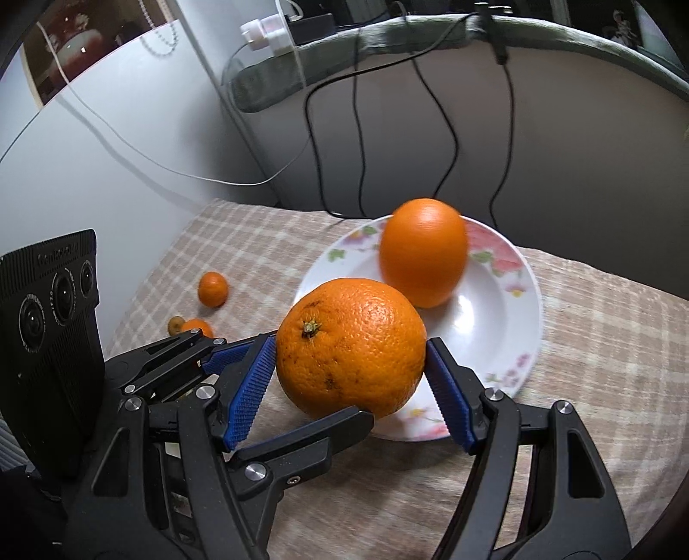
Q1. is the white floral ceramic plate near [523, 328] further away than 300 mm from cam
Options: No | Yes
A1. No

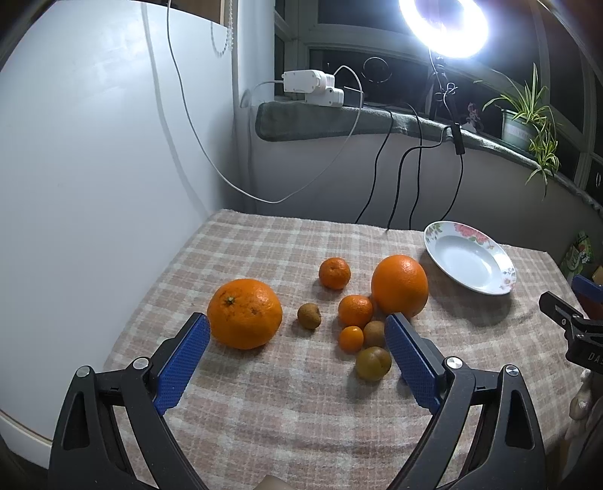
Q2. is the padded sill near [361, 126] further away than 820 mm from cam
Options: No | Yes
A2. No

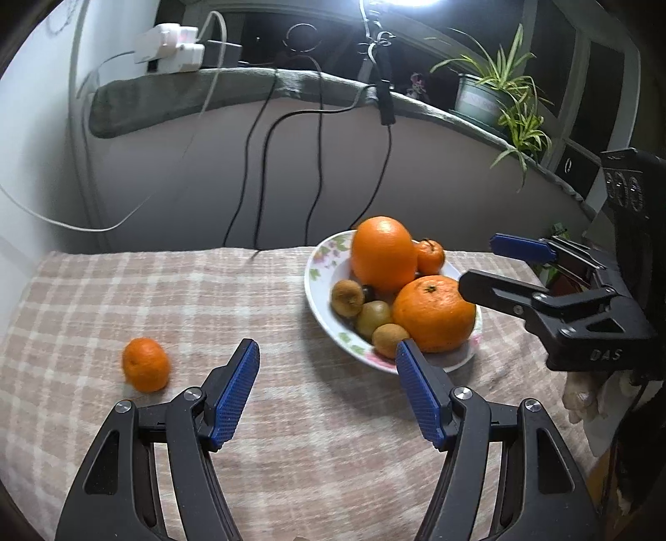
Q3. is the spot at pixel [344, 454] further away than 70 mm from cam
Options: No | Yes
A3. Yes

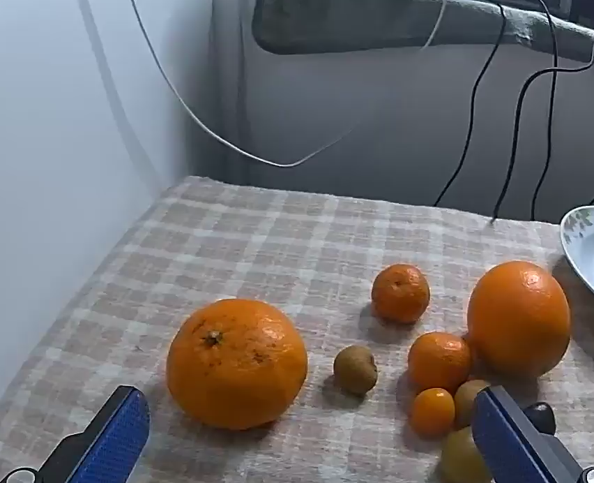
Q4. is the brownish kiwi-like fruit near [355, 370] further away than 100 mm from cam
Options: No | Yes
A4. Yes

